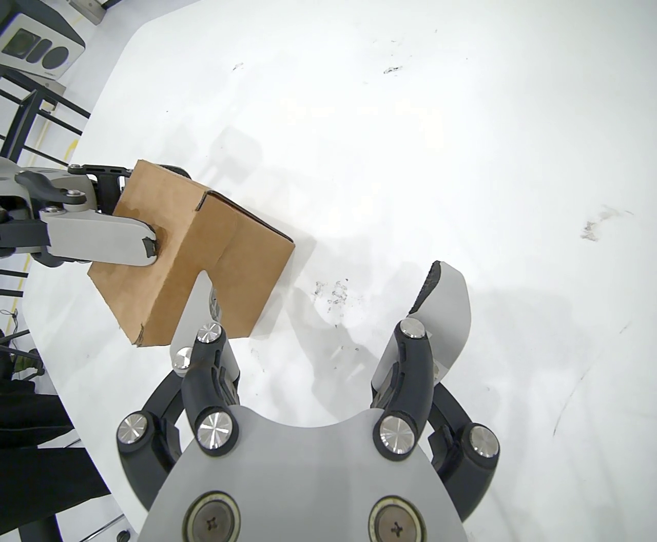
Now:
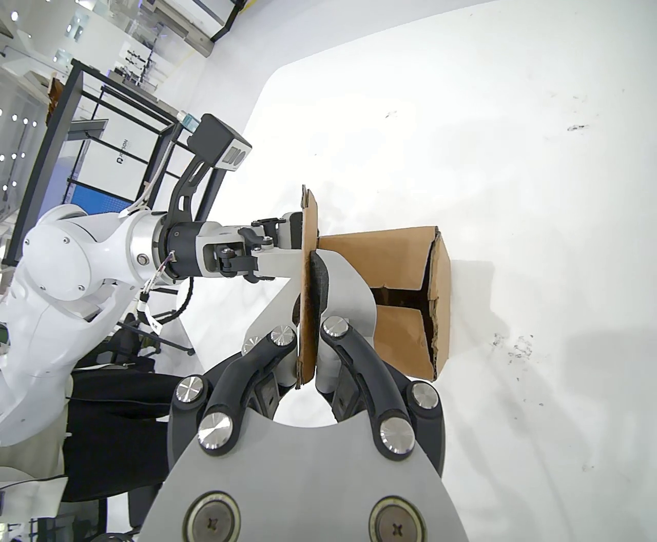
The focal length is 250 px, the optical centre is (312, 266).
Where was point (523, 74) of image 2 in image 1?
[352, 22]
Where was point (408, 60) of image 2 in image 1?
[257, 13]
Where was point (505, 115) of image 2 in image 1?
[333, 62]
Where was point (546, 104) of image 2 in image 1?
[368, 49]
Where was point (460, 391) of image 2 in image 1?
[286, 349]
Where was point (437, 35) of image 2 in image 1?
out of view
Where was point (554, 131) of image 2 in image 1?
[372, 74]
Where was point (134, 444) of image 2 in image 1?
[8, 475]
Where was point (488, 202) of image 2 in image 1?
[315, 150]
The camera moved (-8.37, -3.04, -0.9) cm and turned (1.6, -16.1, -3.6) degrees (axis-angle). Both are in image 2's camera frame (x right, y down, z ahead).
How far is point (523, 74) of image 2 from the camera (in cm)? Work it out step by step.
Match in image 1: (352, 22)
Lens distortion: too large to triangulate
Depth by eye ≈ 18.9 cm
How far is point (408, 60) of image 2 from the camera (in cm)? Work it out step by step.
Match in image 1: (257, 13)
Lens distortion: too large to triangulate
Depth by eye ≈ 28.2 cm
